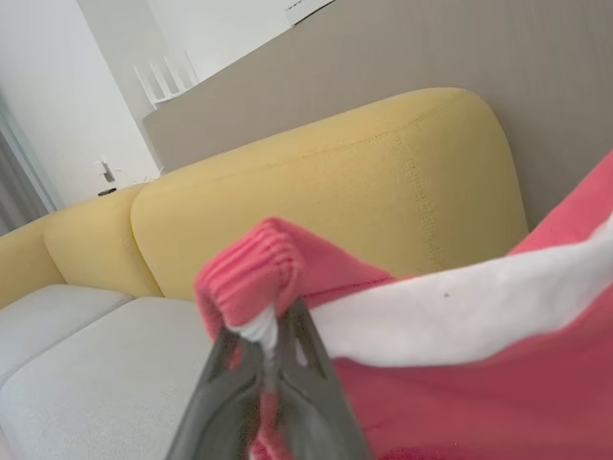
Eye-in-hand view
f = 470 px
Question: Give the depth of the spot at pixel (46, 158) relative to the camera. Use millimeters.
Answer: 2701 mm.

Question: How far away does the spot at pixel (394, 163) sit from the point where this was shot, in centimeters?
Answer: 74.3 cm.

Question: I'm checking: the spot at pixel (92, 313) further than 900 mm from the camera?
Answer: Yes.

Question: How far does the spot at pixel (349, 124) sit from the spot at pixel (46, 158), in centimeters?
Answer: 247.1 cm.

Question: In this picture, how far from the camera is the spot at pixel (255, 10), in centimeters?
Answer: 152.8 cm.

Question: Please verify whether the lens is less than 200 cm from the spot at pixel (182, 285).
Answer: Yes.

